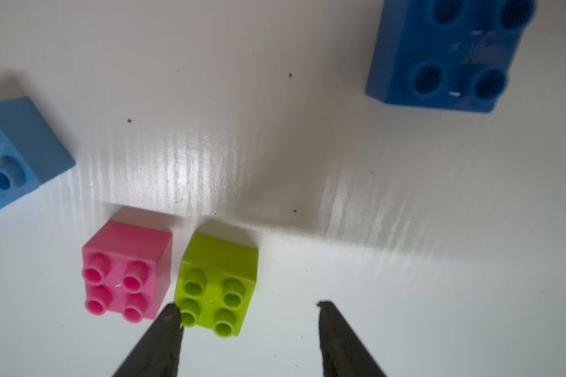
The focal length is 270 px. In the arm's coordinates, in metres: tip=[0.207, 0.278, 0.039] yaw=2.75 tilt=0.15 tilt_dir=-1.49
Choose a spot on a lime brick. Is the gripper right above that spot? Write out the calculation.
Lime brick: at (217, 286)
Spot straight below the gripper: (248, 286)
Gap right in the picture ≈ -0.013 m
Gap up in the picture ≈ -0.001 m
Picture right, in the arm's axes = (cos(yaw), sin(yaw)) = (cos(2.75), sin(2.75)) = (-0.924, 0.382)
Picture up, in the arm's axes = (-sin(yaw), cos(yaw)) = (-0.382, -0.924)
Move = gap right × picture right + gap up × picture up = -0.013 × (-0.924, 0.382) + (-0.001) × (-0.382, -0.924) = (0.012, -0.004) m
New position = tip + move = (0.207, 0.278) + (0.012, -0.004) = (0.219, 0.274) m
Length of the move = √(0.012² + (-0.004)²) = 0.013 m
Lined up (within 0.02 m)? 0.013 < 0.02, so yes
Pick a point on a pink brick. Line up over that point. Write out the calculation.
Pink brick: at (126, 269)
Spot straight below the gripper: (248, 286)
Gap right in the picture ≈ -0.052 m
Gap up in the picture ≈ 0.005 m
Picture right, in the arm's axes = (cos(yaw), sin(yaw)) = (cos(2.75), sin(2.75)) = (-0.924, 0.382)
Picture up, in the arm's axes = (-sin(yaw), cos(yaw)) = (-0.382, -0.924)
Move = gap right × picture right + gap up × picture up = -0.052 × (-0.924, 0.382) + 0.005 × (-0.382, -0.924) = (0.046, -0.024) m
New position = tip + move = (0.207, 0.278) + (0.046, -0.024) = (0.253, 0.254) m
Length of the move = √(0.046² + (-0.024)²) = 0.052 m
Lined up before moving (within 0.02 m)? 0.052 ≥ 0.02, so no
